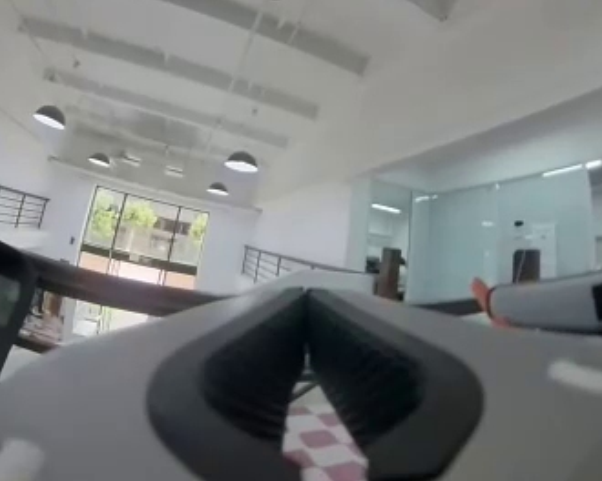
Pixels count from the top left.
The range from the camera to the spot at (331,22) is 2.51 metres.
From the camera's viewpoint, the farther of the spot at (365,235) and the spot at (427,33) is the spot at (365,235).
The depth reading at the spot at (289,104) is 4.30 metres.
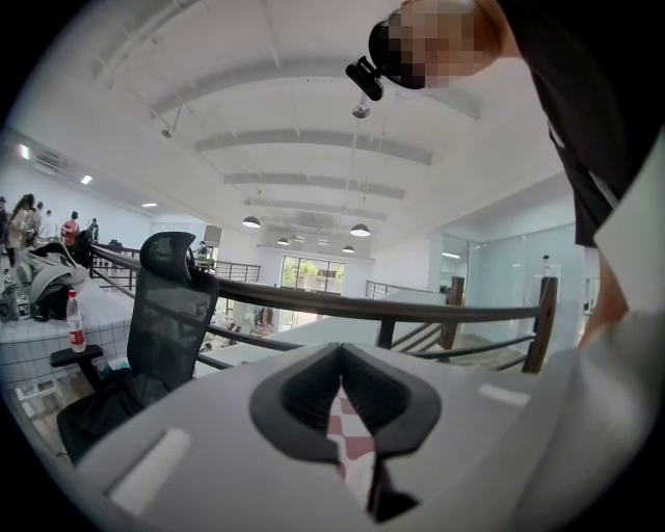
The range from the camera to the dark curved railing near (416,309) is 0.57 metres.
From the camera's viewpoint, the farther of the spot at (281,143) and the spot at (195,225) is the spot at (195,225).
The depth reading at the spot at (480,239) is 3.00 metres.
